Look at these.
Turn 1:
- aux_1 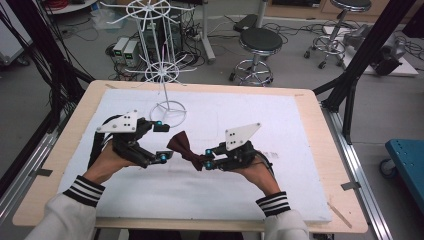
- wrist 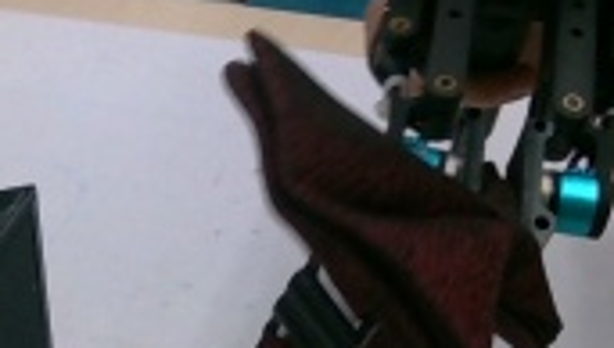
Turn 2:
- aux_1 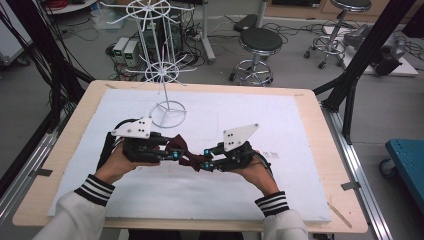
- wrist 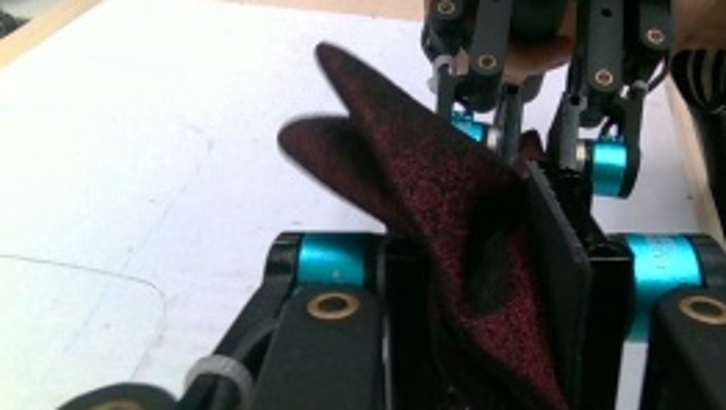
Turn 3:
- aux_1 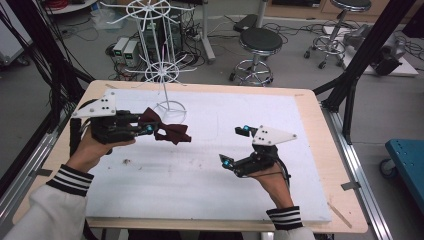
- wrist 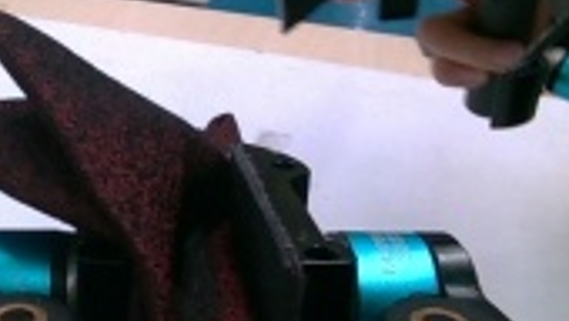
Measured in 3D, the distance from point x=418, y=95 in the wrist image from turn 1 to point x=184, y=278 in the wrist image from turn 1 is 198 mm.
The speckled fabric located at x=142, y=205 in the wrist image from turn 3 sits 87 mm from the camera.
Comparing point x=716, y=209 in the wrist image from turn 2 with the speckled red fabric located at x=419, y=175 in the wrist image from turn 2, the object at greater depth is point x=716, y=209 in the wrist image from turn 2.
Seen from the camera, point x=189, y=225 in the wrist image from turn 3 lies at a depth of 94 mm.
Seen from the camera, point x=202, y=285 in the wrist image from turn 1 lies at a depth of 363 mm.
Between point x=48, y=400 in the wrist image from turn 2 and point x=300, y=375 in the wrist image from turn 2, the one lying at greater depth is point x=48, y=400 in the wrist image from turn 2.
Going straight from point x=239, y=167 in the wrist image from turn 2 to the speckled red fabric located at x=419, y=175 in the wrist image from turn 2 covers 308 mm.
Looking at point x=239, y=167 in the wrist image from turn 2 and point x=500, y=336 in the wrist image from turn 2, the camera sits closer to point x=500, y=336 in the wrist image from turn 2.
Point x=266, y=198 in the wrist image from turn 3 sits 92 mm from the camera.
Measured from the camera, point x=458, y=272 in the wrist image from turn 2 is 83 mm away.
